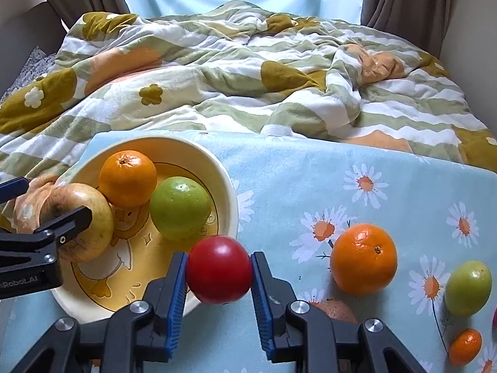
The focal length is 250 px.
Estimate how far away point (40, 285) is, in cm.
10.7
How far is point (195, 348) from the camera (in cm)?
17.8
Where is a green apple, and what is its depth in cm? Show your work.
Pixel: (180, 204)
Opposite edges: (161, 234), (196, 182)
Span in pixels = sqrt((196 - 161)**2 + (234 - 182)**2) = 63 px
True span ~ 5.0 cm
Depth = focal length * true span / span in pixels = 250 * 5.0 / 63 = 19.8 cm
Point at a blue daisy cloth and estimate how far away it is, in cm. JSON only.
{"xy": [301, 191], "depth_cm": 23.8}
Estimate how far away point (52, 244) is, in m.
0.13
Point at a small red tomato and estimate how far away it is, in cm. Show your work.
Pixel: (219, 267)
Opposite edges: (186, 269), (252, 269)
Span in pixels = 252 - 186 = 66 px
True span ~ 2.8 cm
Depth = focal length * true span / span in pixels = 250 * 2.8 / 66 = 10.6 cm
